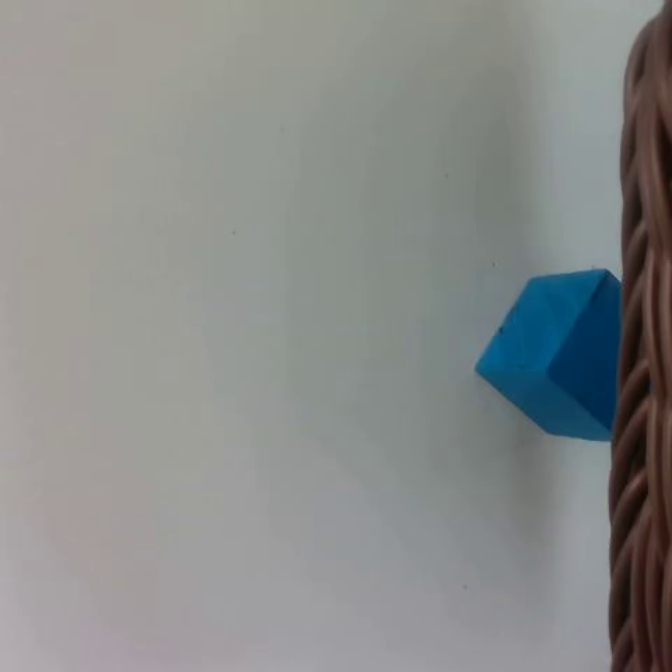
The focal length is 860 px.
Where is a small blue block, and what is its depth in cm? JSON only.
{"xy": [552, 353], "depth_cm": 32.4}
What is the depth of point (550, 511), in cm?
38.0
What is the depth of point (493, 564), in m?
0.36
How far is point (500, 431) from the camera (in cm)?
36.6
